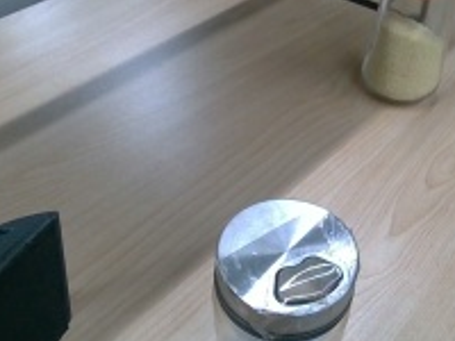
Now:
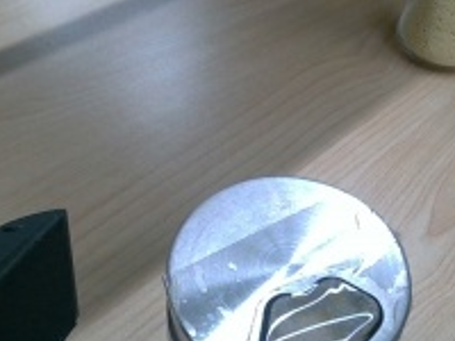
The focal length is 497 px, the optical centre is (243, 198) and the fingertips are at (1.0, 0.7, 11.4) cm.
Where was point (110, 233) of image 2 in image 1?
[149, 247]
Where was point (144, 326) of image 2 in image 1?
[182, 314]
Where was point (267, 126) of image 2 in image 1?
[262, 157]
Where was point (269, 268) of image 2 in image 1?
[276, 253]
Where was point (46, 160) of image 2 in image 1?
[91, 194]
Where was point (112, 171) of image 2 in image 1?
[145, 199]
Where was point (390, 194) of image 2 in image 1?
[360, 205]
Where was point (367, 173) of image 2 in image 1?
[342, 191]
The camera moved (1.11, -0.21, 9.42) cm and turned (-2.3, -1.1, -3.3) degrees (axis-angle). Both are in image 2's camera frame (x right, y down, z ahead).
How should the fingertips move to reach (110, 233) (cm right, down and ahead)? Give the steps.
Match in image 1: (149, 247)
Lens distortion: small
With the camera's turn undone = (149, 247) rotated by (2.3, 1.1, 3.3) degrees = (157, 222)
Parallax in x = 157 - 110 = 47 px
Pixels from centre = 157 - 243 = -86 px
Depth = (focal length · move right - pixels from centre · move ahead) / parallax = (497 · 1.11 - (-86) · 9.42) / 47 = (551.67 - (-810.12)) / 47 = 1361.79 / 47 = 29.0 cm
Right of the camera = (x - centre x) · depth / focal length = (110 - 243) · 29.0 / 497 = -7.8 cm
Down from the camera = (y - centre y) · depth / focal length = (233 - 198) · 29.0 / 497 = 2.0 cm
Offset = (right, down, depth) - fingertips = (-7.8, 2.0, 29.0) - (1.0, 0.7, 11.4) = (-8.8, 1.3, 17.6) cm
Between the fingers? no
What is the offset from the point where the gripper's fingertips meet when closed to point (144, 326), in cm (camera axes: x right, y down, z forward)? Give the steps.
Match in image 1: (182, 314)
Lens distortion: small
With the camera's turn undone = (182, 314) rotated by (2.3, 1.1, 3.3) degrees = (186, 290)
Parallax in x = 186 - 144 = 42 px
Pixels from centre = 186 - 243 = -57 px
Depth = (focal length · move right - pixels from centre · move ahead) / parallax = (497 · 1.11 - (-57) · 9.42) / 42 = (551.67 - (-536.94)) / 42 = 1088.61 / 42 = 25.9 cm
Right of the camera = (x - centre x) · depth / focal length = (144 - 243) · 25.9 / 497 = -5.2 cm
Down from the camera = (y - centre y) · depth / focal length = (326 - 198) · 25.9 / 497 = 6.7 cm
Offset = (right, down, depth) - fingertips = (-5.2, 6.7, 25.9) - (1.0, 0.7, 11.4) = (-6.2, 6.0, 14.5) cm
Between the fingers? no
